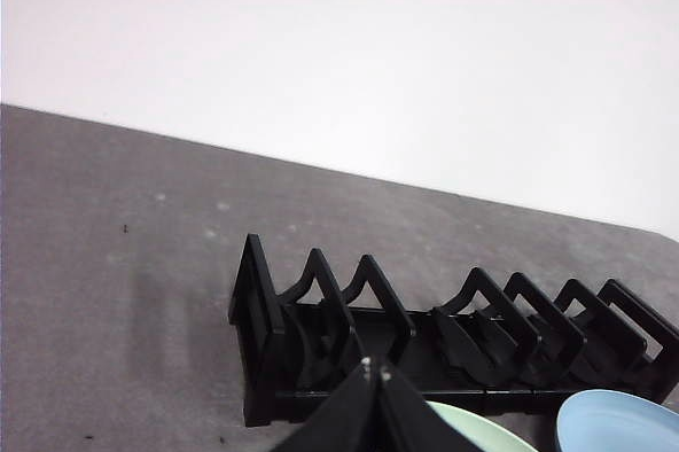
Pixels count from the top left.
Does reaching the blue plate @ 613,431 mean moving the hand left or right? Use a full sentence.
With respect to the fingers, the blue plate @ 613,431 is located on the right.
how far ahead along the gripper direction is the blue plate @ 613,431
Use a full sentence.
The forward offset of the blue plate @ 613,431 from the gripper's fingertips along the gripper's axis is 27.1 cm.
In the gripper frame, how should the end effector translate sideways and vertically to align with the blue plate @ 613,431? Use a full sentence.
The alignment correction needed for the blue plate @ 613,431 in the gripper's own frame is 20.4 cm right and 21.8 cm down.
